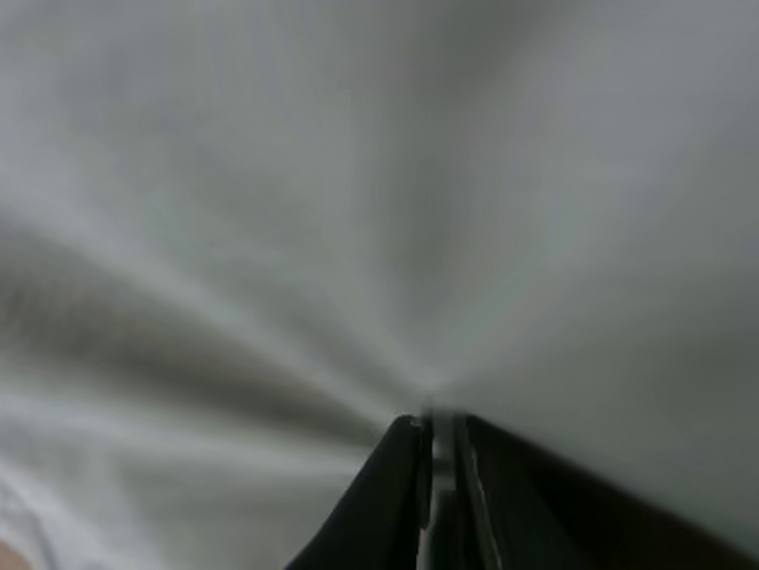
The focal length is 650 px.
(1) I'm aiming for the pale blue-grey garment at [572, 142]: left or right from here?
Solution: right
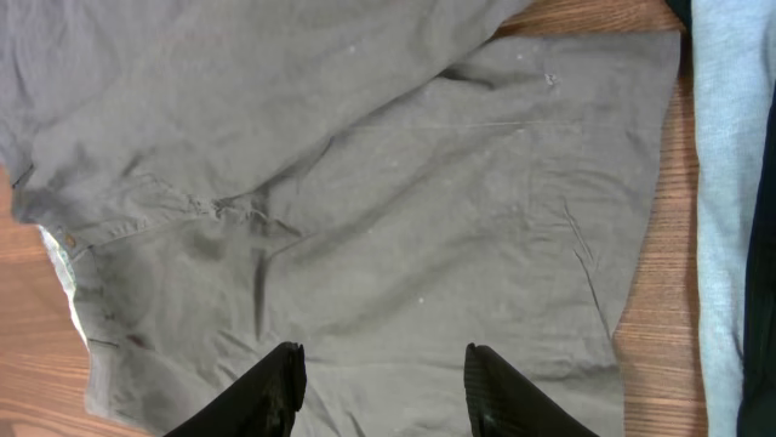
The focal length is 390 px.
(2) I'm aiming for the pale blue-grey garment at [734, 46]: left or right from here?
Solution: right
